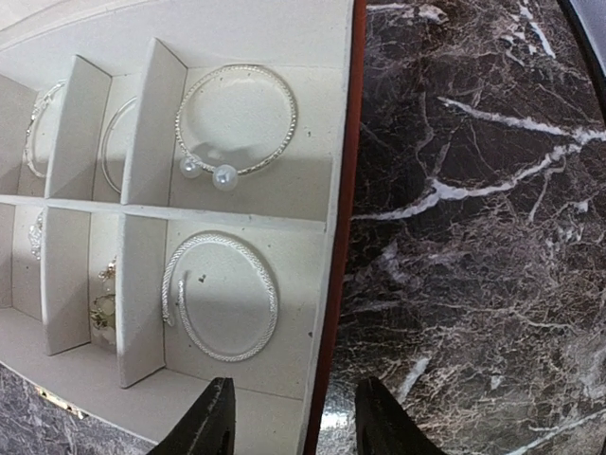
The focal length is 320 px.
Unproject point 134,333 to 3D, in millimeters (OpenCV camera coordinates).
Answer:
(-73, 48, 131)

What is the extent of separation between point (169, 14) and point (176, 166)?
2.99 inches

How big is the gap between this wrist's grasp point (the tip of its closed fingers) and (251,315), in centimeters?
6.3

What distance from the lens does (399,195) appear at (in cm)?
14.4

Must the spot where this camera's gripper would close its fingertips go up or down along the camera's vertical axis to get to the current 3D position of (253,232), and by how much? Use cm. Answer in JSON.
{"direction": "up", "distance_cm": 5.0}

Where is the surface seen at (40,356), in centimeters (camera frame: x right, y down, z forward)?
(-12.8, 6.5, 12.0)

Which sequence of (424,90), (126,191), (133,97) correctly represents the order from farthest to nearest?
1. (133,97)
2. (424,90)
3. (126,191)

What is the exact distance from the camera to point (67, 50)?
0.416 ft

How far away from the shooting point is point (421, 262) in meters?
0.142

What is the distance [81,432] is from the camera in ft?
0.545

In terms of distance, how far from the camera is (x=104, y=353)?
149 mm

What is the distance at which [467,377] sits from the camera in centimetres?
13.6

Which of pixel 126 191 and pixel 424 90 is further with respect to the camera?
pixel 424 90

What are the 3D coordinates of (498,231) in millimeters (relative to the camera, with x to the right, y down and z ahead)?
(99, 2, 137)

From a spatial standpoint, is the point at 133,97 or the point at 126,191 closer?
the point at 126,191

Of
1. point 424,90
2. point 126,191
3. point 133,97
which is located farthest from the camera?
point 133,97

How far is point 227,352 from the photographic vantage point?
0.501 feet

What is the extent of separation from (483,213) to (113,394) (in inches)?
7.37

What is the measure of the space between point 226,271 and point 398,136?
0.105 metres

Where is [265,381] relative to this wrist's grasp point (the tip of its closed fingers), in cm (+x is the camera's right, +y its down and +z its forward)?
(-1.5, 2.5, 5.6)

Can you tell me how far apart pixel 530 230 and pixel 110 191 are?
0.228 meters

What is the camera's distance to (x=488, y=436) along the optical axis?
0.132 metres

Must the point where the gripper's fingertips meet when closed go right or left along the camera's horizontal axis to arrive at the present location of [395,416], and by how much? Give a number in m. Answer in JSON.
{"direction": "right", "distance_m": 0.025}

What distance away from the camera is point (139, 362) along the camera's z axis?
0.132 m

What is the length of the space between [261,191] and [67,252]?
111 mm

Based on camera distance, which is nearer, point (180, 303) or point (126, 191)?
point (126, 191)

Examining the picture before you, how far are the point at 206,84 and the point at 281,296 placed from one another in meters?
0.114
